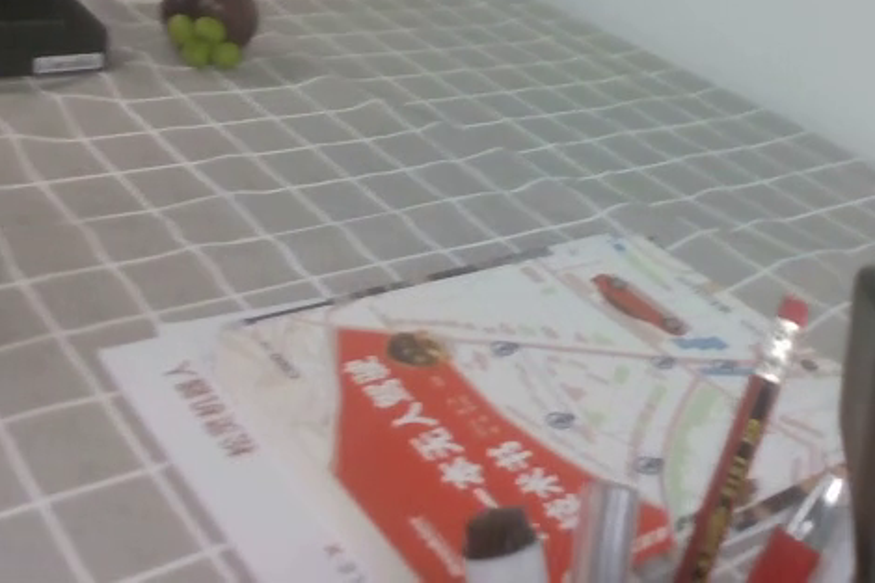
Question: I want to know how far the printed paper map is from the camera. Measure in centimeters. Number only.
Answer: 43.4

